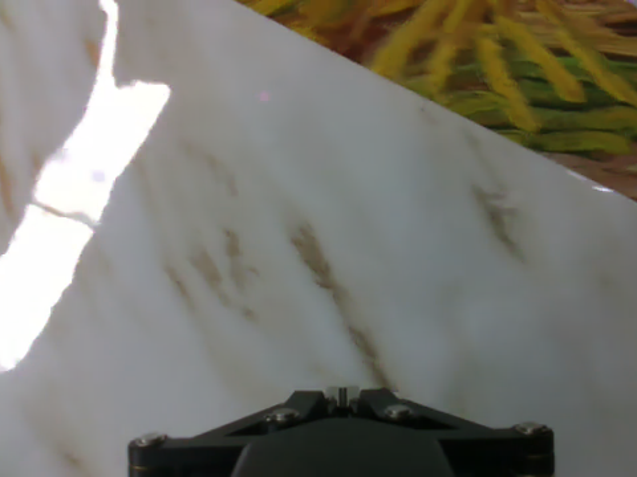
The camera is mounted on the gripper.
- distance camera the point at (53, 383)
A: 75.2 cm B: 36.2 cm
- B: 36.2 cm
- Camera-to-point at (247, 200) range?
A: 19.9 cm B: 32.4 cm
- B: 32.4 cm
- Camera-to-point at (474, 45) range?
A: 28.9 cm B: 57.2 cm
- A: 28.9 cm
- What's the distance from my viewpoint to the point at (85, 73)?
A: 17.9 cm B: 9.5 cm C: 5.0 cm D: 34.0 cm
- D: 34.0 cm
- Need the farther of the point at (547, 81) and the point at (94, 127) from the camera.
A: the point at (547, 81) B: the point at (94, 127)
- B: the point at (94, 127)
